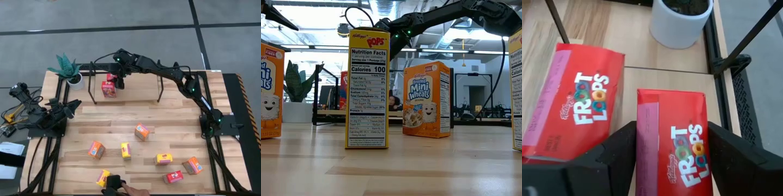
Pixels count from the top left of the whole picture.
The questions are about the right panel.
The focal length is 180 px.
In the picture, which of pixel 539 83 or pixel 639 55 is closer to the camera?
pixel 539 83

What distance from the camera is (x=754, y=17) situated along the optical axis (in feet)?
6.121

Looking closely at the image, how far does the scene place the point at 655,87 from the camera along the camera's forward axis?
0.770ft

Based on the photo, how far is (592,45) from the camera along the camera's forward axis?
1.008 ft

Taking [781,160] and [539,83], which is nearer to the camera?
[781,160]

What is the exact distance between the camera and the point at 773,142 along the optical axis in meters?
1.279

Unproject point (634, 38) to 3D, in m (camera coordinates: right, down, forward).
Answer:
(-0.033, -0.110, 0.326)

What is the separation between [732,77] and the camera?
0.347 m

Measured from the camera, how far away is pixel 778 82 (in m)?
1.531

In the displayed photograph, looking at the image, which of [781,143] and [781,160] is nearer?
[781,160]

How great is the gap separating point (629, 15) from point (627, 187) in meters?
0.330

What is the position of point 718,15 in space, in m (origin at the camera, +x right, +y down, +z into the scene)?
(0.145, -0.179, 0.382)

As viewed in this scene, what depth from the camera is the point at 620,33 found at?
326mm

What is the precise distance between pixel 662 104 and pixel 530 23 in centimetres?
32.9

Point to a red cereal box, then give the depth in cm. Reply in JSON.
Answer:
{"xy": [677, 147], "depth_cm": 8.8}

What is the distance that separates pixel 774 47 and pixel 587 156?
83.29 inches

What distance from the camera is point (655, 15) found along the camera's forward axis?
304mm

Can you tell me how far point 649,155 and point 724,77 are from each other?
0.824 ft
